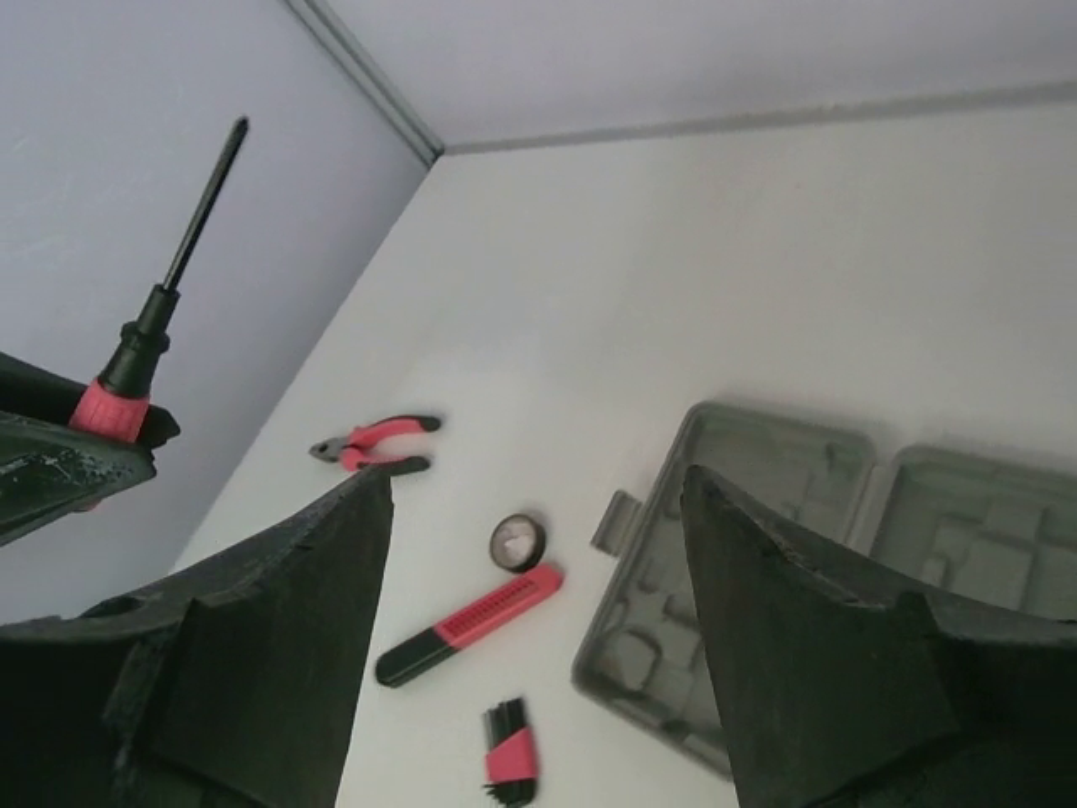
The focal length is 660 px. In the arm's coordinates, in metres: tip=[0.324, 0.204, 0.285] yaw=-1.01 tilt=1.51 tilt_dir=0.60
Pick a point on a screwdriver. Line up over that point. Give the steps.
Screwdriver: pixel (113, 404)
Spot straight below the gripper: (809, 691)
Offset right in the picture ~ -0.159 m
Offset up in the picture ~ 0.061 m
Picture right, in the arm's axes = (cos(yaw), sin(yaw)) = (cos(-1.01), sin(-1.01)) = (0.532, -0.847)
Picture up, in the arm's axes = (-sin(yaw), cos(yaw)) = (0.847, 0.532)
Move = offset right * picture right + offset up * picture up = -0.159 * (0.532, -0.847) + 0.061 * (0.847, 0.532) = (-0.033, 0.167) m
Goal = tip + move = (0.324, 0.204) + (-0.033, 0.167) = (0.291, 0.371) m
Distance to move = sqrt((-0.033)**2 + 0.167**2) = 0.170 m
Lined up to begin with (within 0.02 m)? 0.170 >= 0.02, so no
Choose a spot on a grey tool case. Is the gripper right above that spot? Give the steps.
Grey tool case: pixel (981, 529)
Spot straight below the gripper: (809, 691)
Offset right in the picture ~ 0.103 m
Offset up in the picture ~ 0.064 m
Picture right, in the arm's axes = (cos(yaw), sin(yaw)) = (cos(-1.01), sin(-1.01)) = (0.532, -0.847)
Picture up, in the arm's axes = (-sin(yaw), cos(yaw)) = (0.847, 0.532)
Move = offset right * picture right + offset up * picture up = 0.103 * (0.532, -0.847) + 0.064 * (0.847, 0.532) = (0.109, -0.053) m
Goal = tip + move = (0.324, 0.204) + (0.109, -0.053) = (0.433, 0.151) m
Distance to move = sqrt(0.109**2 + (-0.053)**2) = 0.121 m
Lined up (within 0.02 m)? 0.121 >= 0.02, so no
